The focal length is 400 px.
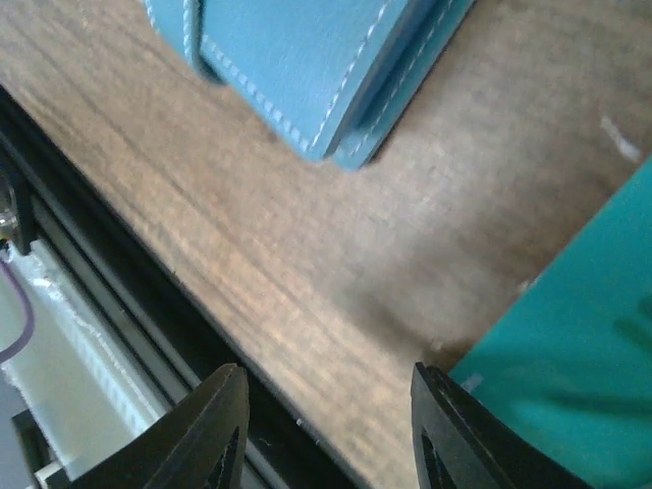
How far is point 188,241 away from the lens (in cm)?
15.3

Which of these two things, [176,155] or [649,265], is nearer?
[649,265]

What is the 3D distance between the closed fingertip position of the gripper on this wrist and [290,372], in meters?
0.04

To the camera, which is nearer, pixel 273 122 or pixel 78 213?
pixel 273 122

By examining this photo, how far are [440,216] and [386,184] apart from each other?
14 millimetres

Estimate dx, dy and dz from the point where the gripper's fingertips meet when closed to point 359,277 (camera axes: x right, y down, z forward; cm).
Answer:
(0.8, -2.6, 0.8)

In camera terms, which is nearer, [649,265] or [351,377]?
[649,265]

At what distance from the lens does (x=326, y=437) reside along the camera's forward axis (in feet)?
0.45

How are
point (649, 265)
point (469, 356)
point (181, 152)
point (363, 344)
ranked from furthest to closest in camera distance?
1. point (181, 152)
2. point (363, 344)
3. point (469, 356)
4. point (649, 265)

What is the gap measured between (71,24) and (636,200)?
0.20 metres

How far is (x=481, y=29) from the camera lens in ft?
0.22

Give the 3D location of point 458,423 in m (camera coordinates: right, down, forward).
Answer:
(0.023, 0.031, 0.068)

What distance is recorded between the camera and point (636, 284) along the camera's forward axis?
0.07 m

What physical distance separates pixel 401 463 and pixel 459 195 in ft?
0.27

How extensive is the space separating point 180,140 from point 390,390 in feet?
0.34

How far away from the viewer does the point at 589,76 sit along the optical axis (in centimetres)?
6.1

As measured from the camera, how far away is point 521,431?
0.09 meters

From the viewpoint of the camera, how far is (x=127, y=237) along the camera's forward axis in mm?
194

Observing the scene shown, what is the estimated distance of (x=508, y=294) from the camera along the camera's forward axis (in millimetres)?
79

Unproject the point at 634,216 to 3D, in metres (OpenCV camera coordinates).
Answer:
(0.049, -0.004, 0.062)

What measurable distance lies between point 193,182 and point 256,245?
0.113 ft

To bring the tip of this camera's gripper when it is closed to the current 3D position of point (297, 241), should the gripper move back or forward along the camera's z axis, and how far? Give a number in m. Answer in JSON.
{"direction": "forward", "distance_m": 0.019}

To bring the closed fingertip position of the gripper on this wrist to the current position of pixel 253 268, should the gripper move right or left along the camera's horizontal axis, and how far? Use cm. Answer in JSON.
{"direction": "left", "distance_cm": 2.5}

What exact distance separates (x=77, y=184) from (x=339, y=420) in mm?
186

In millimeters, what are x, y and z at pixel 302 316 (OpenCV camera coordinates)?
(-7, 22, 123)

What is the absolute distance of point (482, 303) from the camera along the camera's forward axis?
84 mm

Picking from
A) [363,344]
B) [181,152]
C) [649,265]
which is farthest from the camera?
[181,152]
